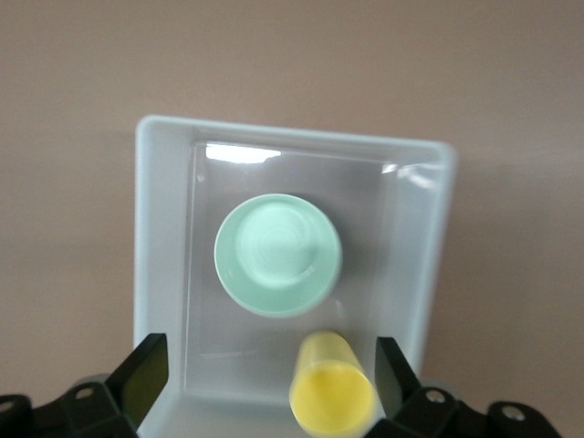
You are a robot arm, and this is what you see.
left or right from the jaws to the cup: Right.
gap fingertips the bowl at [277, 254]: 9 inches.
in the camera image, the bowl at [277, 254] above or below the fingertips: Above.
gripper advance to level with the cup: 7 inches.
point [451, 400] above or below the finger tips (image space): Below.
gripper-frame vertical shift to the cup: 5 inches down.
